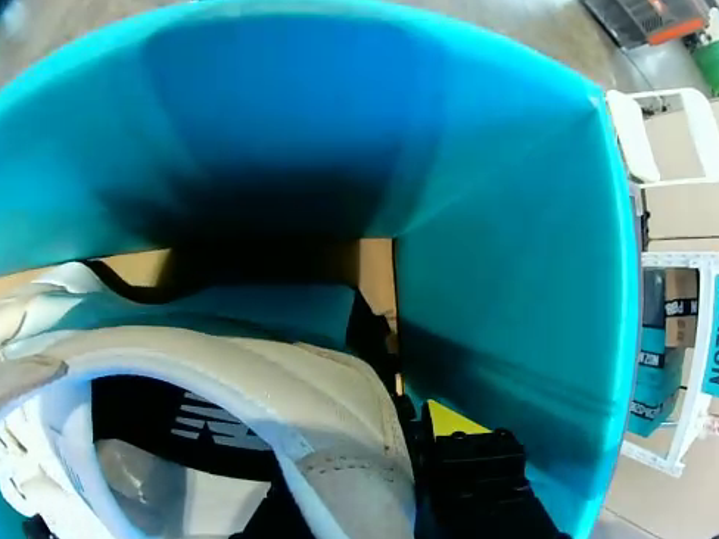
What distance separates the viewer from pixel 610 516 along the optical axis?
0.896 m

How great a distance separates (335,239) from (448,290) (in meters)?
0.072

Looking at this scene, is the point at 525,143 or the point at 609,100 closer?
the point at 525,143

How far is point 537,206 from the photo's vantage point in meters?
0.067

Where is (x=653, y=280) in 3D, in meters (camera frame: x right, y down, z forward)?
(1.029, 0.019, 0.729)

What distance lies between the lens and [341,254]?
17.1 cm

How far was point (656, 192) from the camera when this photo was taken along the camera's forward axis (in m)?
1.195

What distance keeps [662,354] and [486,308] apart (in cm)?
120.6

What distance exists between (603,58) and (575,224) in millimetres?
2736

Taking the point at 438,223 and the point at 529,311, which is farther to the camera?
the point at 438,223

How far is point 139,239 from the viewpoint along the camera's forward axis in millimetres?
129

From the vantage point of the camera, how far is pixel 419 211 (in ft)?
0.405

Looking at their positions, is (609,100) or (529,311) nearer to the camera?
(529,311)

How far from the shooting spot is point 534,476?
6.8cm

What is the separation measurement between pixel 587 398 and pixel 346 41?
0.087 meters

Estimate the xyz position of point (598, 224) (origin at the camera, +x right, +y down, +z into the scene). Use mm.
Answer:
(48, -10, 49)

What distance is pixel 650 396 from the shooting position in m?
0.695

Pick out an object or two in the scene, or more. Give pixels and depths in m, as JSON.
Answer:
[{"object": "white shoe", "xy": [207, 383], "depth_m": 0.063}]
